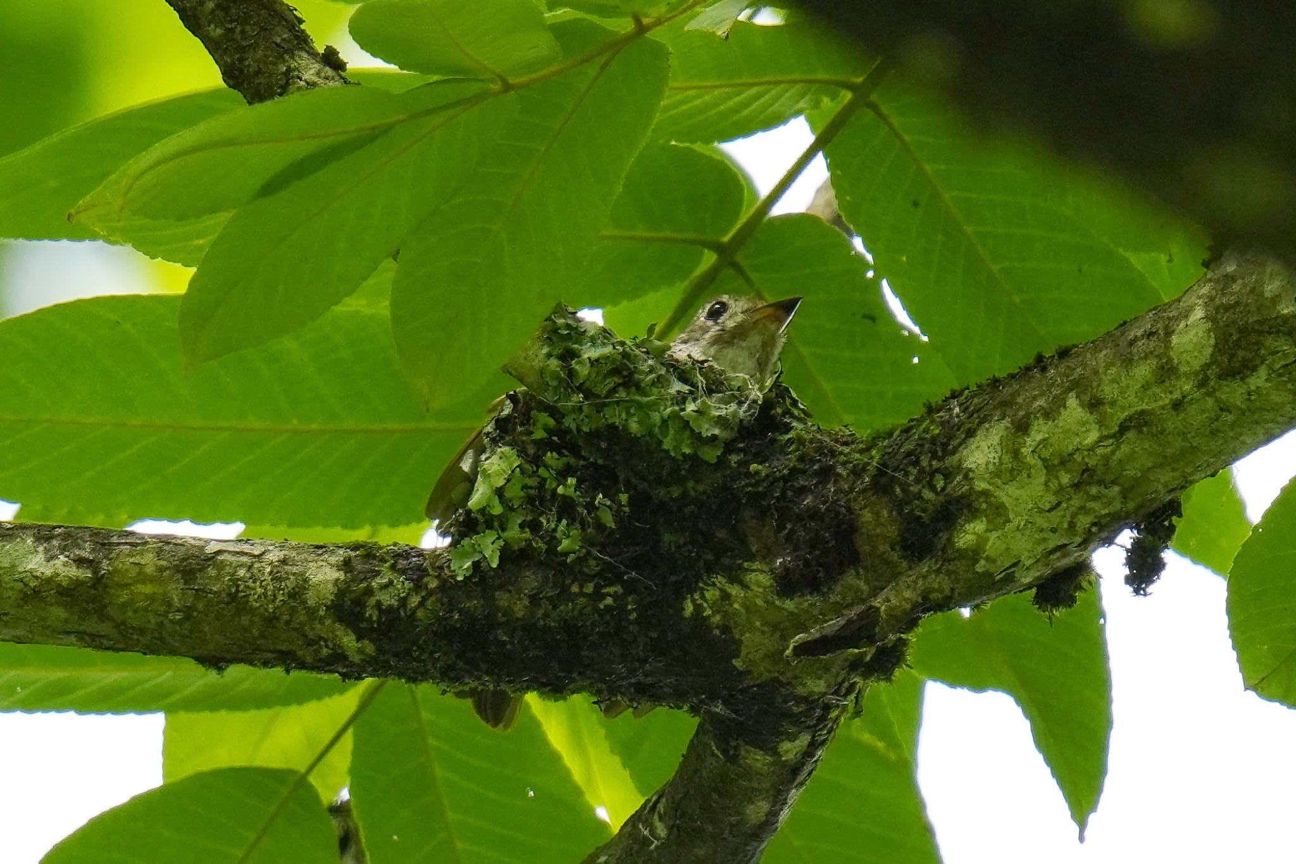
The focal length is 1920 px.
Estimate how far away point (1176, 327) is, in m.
0.309
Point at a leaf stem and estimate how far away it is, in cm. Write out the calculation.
Location: (772, 196)
Opposite edges: (661, 330), (886, 64)
Size in pixels = √((886 − 661)² + (330 − 64)²) = 348 px
Real size ≈ 7.6 cm
Depth = focal length × real size ÷ size in pixels = 1920 × 7.6 ÷ 348 = 41.9 cm
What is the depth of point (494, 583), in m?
0.355
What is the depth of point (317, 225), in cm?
31.8
